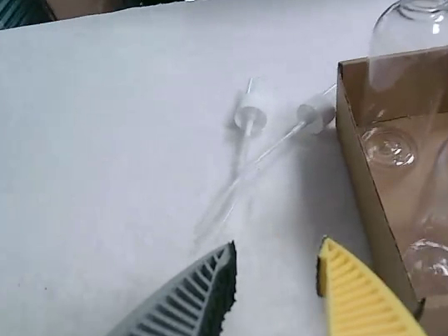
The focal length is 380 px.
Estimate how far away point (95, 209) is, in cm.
23.1
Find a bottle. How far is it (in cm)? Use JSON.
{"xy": [405, 84], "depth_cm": 18.5}
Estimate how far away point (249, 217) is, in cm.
22.1
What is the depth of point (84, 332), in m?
0.190
